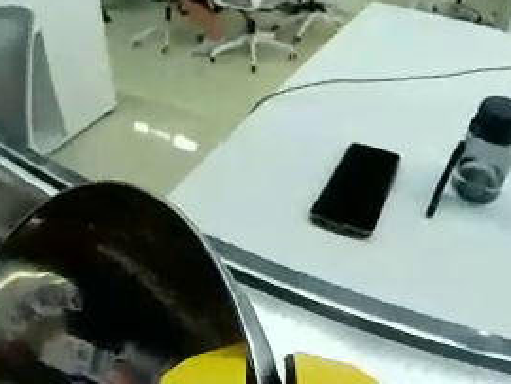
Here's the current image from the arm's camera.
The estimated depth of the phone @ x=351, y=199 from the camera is 471mm.
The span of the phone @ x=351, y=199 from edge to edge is 76mm.
